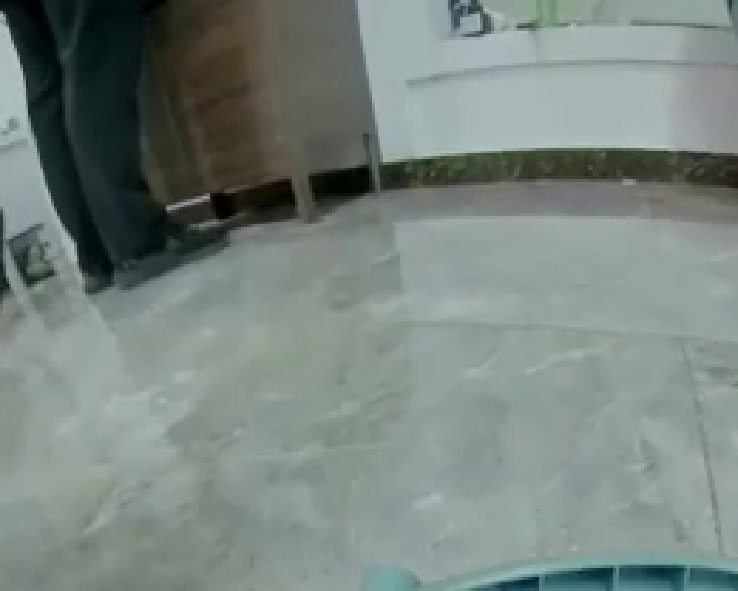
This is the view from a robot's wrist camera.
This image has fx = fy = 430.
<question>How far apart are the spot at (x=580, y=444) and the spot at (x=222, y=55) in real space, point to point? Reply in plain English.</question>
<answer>Somewhere around 124.0 cm.</answer>
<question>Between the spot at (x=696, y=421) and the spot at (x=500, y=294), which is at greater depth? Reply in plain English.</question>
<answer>Looks like the spot at (x=500, y=294).</answer>
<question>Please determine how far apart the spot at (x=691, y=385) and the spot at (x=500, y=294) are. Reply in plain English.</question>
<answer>About 25.3 cm.</answer>
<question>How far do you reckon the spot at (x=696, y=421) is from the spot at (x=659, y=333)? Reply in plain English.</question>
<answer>Looks like 13.6 cm.</answer>
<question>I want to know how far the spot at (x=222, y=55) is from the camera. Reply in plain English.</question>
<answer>111.3 cm from the camera.</answer>
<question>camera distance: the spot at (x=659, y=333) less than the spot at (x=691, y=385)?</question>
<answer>no</answer>
